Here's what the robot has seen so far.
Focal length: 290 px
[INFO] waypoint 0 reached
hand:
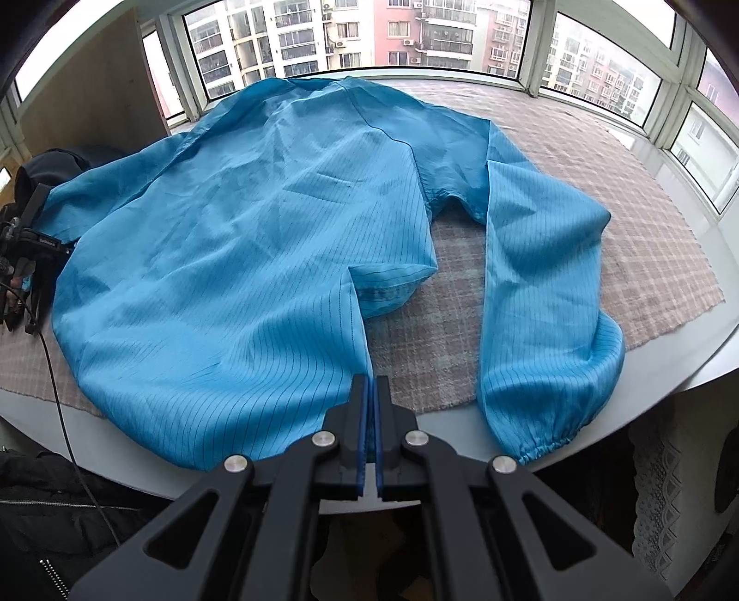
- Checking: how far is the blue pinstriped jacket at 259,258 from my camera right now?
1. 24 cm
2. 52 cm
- 1
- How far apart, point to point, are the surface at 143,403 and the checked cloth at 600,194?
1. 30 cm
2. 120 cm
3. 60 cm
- 3
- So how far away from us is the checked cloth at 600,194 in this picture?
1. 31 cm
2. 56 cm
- 1
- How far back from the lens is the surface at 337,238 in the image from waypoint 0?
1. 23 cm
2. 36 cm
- 1
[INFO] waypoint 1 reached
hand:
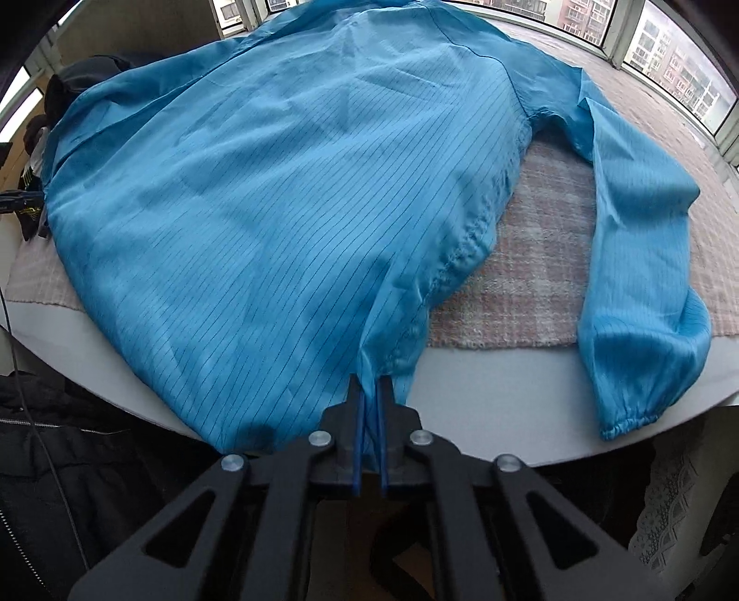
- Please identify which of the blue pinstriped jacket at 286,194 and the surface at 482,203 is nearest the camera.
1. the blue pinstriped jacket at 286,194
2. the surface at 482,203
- 2
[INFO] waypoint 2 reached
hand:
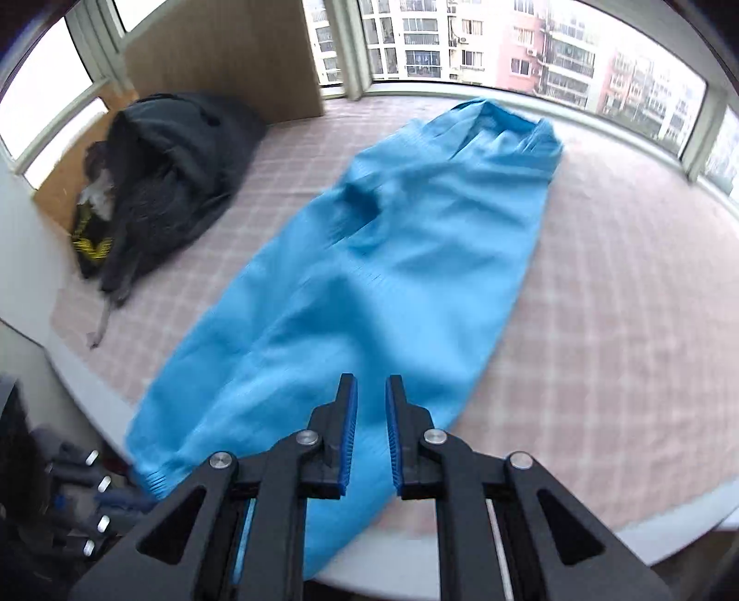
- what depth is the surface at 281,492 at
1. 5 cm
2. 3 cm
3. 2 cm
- 1
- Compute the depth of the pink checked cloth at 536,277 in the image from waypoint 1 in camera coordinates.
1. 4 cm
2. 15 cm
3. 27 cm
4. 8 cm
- 2
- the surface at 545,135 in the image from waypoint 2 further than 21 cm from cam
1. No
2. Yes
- 2
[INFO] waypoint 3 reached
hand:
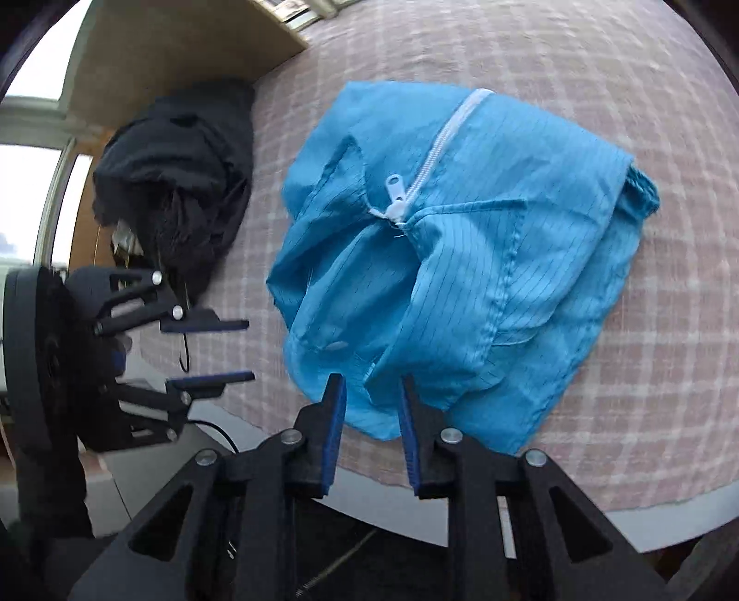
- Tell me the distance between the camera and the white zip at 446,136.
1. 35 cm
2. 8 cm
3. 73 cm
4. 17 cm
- 4
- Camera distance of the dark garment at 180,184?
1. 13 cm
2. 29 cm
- 2
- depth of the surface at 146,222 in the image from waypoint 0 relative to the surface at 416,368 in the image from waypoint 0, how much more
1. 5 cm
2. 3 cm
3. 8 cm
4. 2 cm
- 3
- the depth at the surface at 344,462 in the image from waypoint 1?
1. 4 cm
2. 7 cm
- 2
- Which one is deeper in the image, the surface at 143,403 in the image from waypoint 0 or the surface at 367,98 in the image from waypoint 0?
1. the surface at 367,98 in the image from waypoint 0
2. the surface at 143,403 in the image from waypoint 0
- 1
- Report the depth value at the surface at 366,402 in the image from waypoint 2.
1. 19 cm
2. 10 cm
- 1
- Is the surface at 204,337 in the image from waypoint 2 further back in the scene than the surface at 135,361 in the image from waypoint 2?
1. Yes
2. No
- 2
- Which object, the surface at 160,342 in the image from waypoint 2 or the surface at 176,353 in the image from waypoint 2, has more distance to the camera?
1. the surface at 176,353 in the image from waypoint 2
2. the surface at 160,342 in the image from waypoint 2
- 2
